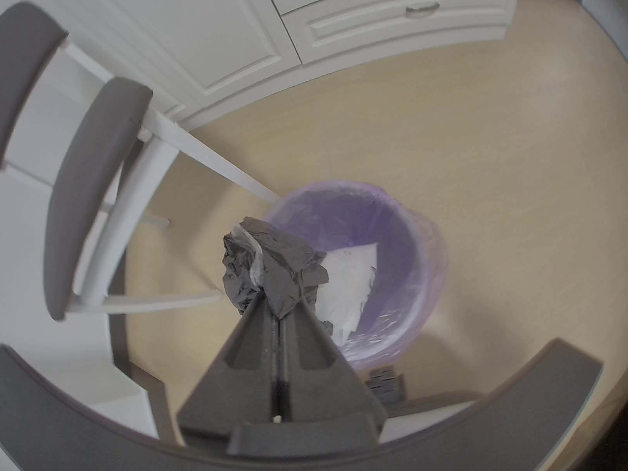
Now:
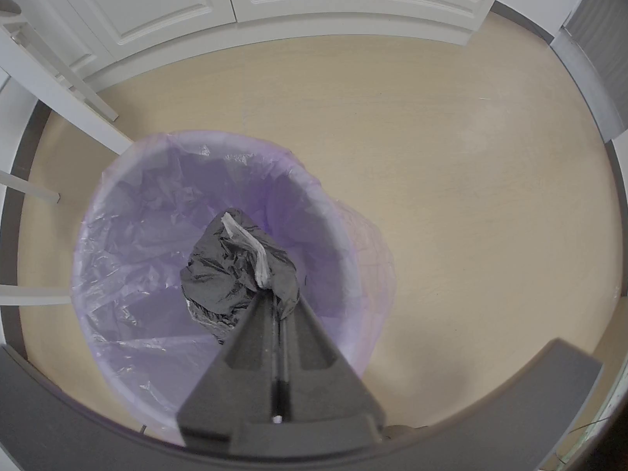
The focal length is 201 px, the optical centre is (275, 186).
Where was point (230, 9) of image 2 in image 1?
[295, 55]
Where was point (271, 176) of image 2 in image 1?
[374, 203]
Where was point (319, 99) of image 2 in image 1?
[384, 122]
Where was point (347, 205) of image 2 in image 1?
[417, 209]
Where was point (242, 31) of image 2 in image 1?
[307, 69]
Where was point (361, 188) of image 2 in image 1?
[428, 194]
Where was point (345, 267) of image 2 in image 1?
[417, 246]
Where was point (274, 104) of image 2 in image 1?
[348, 132]
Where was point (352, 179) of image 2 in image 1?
[420, 188]
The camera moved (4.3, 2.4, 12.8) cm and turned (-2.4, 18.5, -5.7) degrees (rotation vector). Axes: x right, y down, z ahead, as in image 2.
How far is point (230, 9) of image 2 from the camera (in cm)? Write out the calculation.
In image 1: (295, 55)
Lens distortion: too large to triangulate
Depth: about 40.6 cm
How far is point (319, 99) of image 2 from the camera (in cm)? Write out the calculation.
In image 1: (384, 122)
Lens distortion: too large to triangulate
Depth: about 43.6 cm
